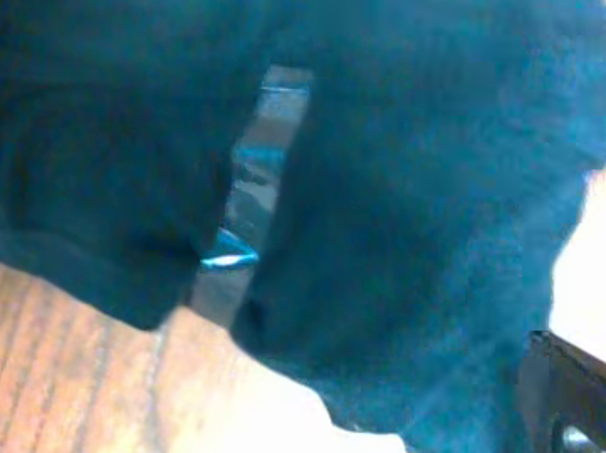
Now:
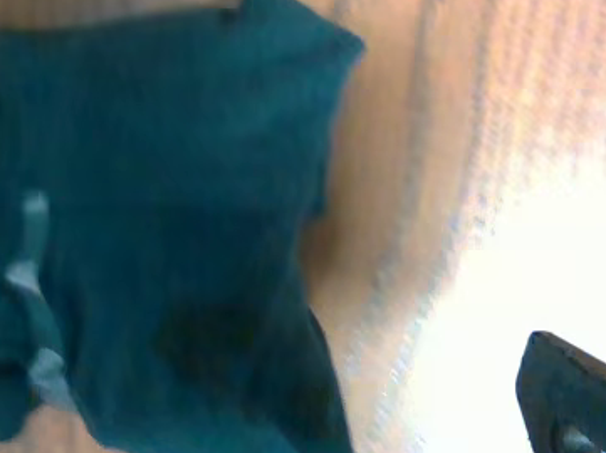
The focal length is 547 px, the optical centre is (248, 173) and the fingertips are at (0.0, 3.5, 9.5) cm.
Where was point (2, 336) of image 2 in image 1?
[191, 211]
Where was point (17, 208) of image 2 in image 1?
[259, 81]
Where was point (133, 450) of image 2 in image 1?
[296, 375]
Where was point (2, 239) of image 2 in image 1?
[232, 108]
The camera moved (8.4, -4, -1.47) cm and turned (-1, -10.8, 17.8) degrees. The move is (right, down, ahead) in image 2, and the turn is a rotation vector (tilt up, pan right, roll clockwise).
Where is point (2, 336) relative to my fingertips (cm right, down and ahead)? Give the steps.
Same point in image 1: (191, 211)
Lens distortion: small
With the camera's turn undone = (191, 211) rotated by (1, 10.8, -17.8) degrees = (306, 201)
Shift in x = 306 - 2 = 304 px
Pixels from centre = 306 - 248 = 58 px
Depth = (focal length * move right - pixels from centre * move ahead) / shift = (547 * 8.4 - 58 * (-1.47)) / 304 = (4594.8 - (-85.26)) / 304 = 4680.06 / 304 = 15.4 cm
Right of the camera = (x - centre x) * depth / focal length = (2 - 248) * 15.4 / 547 = -6.9 cm
Down from the camera = (y - centre y) * depth / focal length = (336 - 173) * 15.4 / 547 = 4.6 cm
From the fingertips = (right, down, depth) - fingertips = (-6.9, 4.6, 15.4) - (0.0, 3.5, 9.5) = (-6.9, 1.1, 5.9) cm
Is that point where the fingertips would close? no
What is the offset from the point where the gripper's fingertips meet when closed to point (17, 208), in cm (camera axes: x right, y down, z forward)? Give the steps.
Same point in image 1: (259, 81)
Lens distortion: small
With the camera's turn undone = (259, 81) rotated by (1, 10.8, -17.8) degrees = (331, 55)
Shift in x = 331 - 17 = 314 px
Pixels from centre = 331 - 248 = 83 px
Depth = (focal length * move right - pixels from centre * move ahead) / shift = (547 * 8.4 - 83 * (-1.47)) / 314 = (4594.8 - (-122.01)) / 314 = 4716.81 / 314 = 15.0 cm
Right of the camera = (x - centre x) * depth / focal length = (17 - 248) * 15.0 / 547 = -6.3 cm
Down from the camera = (y - centre y) * depth / focal length = (208 - 173) * 15.0 / 547 = 1.0 cm
From the fingertips = (right, down, depth) - fingertips = (-6.3, 1.0, 15.0) - (0.0, 3.5, 9.5) = (-6.3, -2.5, 5.5) cm
Is that point where the fingertips would close? no
